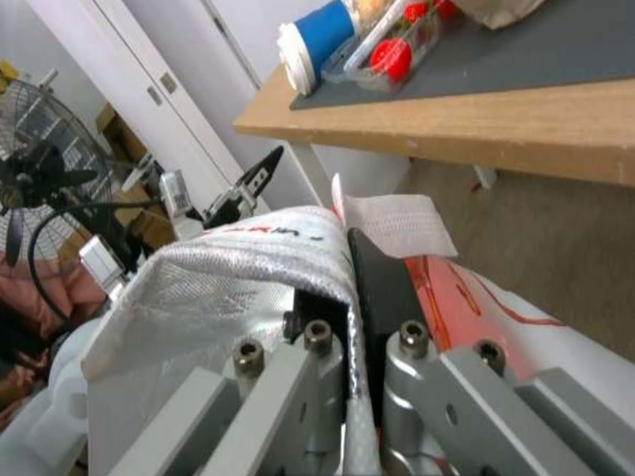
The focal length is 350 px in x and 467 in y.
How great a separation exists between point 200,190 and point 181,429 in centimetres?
118.4

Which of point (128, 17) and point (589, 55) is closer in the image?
point (589, 55)

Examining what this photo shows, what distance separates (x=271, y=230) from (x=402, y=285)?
0.052 meters

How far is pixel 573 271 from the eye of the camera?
2.968ft

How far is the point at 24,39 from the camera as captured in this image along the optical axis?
3.647 metres

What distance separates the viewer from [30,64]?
3666 mm

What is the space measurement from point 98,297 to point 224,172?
0.920m

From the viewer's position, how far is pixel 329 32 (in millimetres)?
521

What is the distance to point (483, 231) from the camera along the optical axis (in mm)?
1161

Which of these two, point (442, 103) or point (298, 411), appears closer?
point (298, 411)

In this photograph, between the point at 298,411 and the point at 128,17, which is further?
the point at 128,17

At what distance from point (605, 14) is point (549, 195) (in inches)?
39.15

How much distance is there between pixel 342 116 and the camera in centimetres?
43.5

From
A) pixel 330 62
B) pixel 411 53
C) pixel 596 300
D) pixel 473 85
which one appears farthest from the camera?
pixel 596 300

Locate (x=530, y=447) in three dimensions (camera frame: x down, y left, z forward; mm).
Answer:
(27, -37, 60)

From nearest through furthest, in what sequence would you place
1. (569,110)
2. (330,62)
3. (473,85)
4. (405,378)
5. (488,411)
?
(488,411) → (405,378) → (569,110) → (473,85) → (330,62)

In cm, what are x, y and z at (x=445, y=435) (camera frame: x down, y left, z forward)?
(3.4, -2.9, 8.0)

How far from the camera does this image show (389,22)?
45.8cm

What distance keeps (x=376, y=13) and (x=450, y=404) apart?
1.679 ft

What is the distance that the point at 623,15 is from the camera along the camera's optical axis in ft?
0.704

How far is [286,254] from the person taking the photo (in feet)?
0.381

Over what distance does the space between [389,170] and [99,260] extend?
4.488 feet

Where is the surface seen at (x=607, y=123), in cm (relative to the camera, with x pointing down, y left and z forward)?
(-4.5, -15.0, 18.0)
